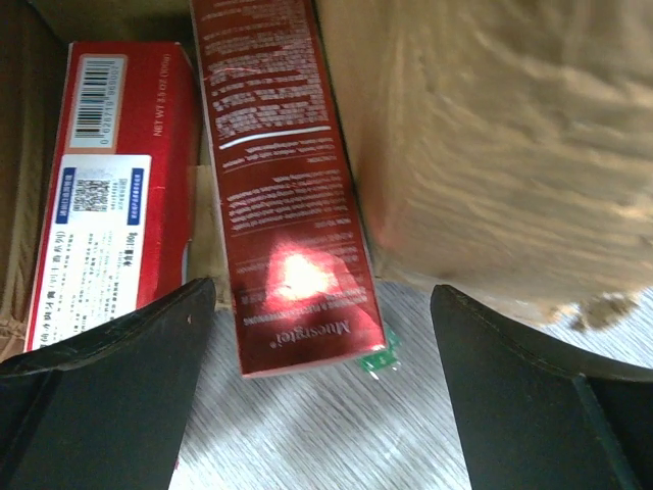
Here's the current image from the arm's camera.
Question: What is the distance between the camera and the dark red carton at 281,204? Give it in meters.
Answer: 0.159

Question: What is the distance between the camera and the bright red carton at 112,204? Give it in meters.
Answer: 0.158

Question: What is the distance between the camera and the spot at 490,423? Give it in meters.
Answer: 0.095

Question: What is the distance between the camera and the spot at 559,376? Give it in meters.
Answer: 0.067

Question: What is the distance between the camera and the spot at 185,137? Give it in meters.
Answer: 0.181

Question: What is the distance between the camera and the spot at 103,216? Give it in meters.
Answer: 0.156

